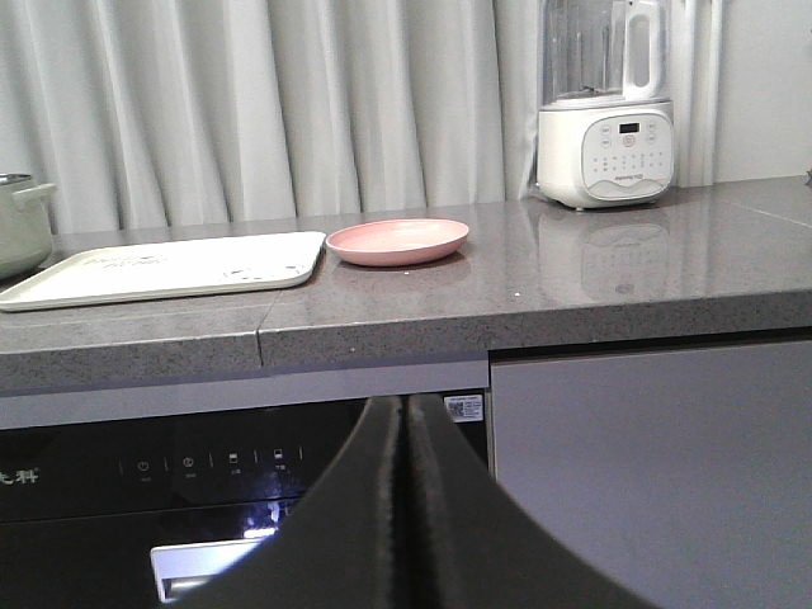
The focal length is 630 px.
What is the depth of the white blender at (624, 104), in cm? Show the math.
True span ≈ 21.6 cm
Opposite edges: (542, 104), (671, 104)
Span in pixels = 671 − 542 = 129 px
Depth = focal length × true span / span in pixels = 630 × 21.6 / 129 = 105.5 cm
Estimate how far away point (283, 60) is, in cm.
117.3
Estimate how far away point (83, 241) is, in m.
1.15
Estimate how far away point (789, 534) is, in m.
0.72
